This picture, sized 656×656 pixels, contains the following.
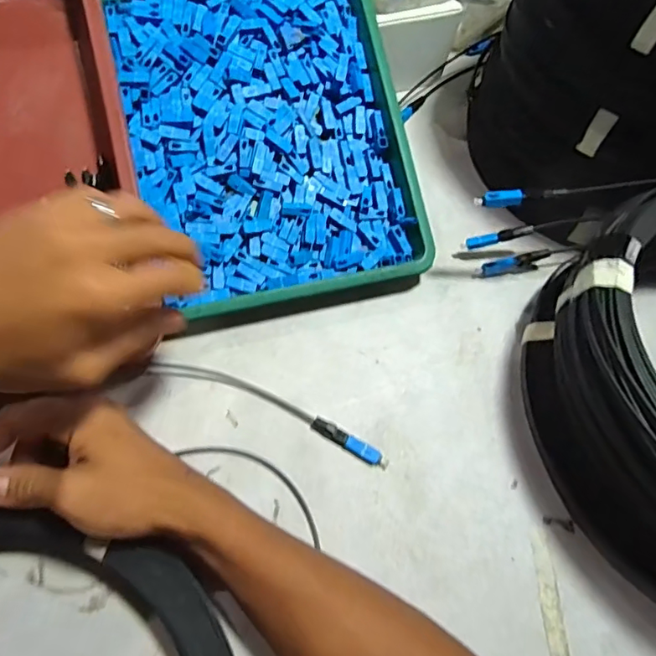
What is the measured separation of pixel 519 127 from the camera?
44.8 cm

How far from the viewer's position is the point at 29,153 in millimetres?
389

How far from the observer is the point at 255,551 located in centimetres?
27.5

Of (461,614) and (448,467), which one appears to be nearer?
(461,614)

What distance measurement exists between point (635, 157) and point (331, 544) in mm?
348

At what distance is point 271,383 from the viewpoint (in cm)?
38.4

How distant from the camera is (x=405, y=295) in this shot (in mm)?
439

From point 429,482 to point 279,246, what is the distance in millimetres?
213

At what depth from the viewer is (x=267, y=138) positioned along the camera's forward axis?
0.417m

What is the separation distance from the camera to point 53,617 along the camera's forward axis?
0.974ft

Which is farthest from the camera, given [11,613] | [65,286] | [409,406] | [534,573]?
[409,406]

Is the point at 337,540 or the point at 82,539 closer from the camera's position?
the point at 82,539

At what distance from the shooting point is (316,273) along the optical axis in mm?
421

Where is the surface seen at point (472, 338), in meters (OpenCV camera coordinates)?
(0.115, 0.008, 0.425)

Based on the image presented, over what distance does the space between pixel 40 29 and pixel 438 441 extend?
0.466 metres

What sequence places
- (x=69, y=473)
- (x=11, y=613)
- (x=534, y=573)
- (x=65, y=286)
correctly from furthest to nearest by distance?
1. (x=534, y=573)
2. (x=11, y=613)
3. (x=69, y=473)
4. (x=65, y=286)

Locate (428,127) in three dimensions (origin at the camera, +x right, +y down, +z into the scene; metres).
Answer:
(0.104, -0.215, 0.542)

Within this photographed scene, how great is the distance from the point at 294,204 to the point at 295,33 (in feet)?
0.519

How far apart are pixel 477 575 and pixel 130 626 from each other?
219 mm

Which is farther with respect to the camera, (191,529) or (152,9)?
(152,9)

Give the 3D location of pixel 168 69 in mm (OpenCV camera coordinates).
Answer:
(-135, -218, 407)

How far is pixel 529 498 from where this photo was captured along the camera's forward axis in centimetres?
36.6

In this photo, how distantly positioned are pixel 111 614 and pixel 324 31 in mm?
476
